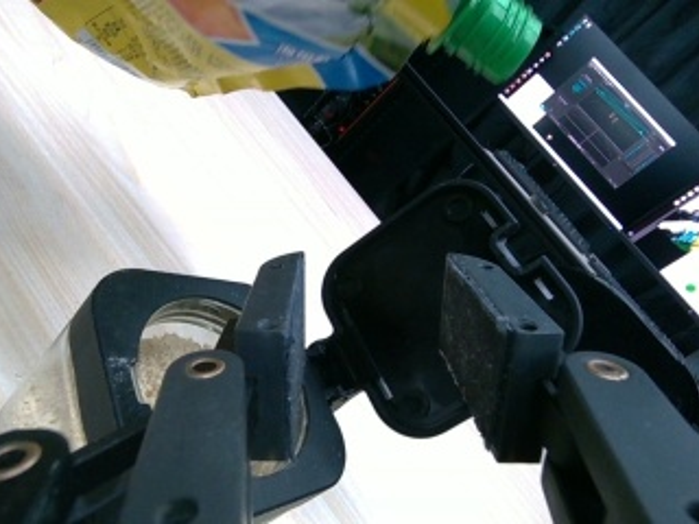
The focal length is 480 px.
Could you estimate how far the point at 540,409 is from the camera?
75 mm

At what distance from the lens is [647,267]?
62.66 inches

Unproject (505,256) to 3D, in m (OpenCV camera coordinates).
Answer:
(0.050, -0.002, 0.155)

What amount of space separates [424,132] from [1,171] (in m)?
1.814

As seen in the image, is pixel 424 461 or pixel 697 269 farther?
pixel 697 269

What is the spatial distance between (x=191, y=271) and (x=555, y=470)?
9.72 inches

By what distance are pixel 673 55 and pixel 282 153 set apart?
205.5 cm

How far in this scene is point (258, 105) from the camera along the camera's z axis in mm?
564

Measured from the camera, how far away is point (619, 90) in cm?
156.3

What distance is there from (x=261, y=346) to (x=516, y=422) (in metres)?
0.042

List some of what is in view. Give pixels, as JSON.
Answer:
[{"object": "clear jar", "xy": [53, 394]}]

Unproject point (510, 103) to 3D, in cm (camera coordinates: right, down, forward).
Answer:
(55.4, -55.0, 166.0)

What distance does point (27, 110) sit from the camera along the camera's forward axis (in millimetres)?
266

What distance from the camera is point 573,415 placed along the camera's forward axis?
65mm

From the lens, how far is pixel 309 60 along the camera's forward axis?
5.78 inches

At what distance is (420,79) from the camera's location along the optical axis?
122.1 cm

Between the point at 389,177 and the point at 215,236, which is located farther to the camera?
the point at 389,177
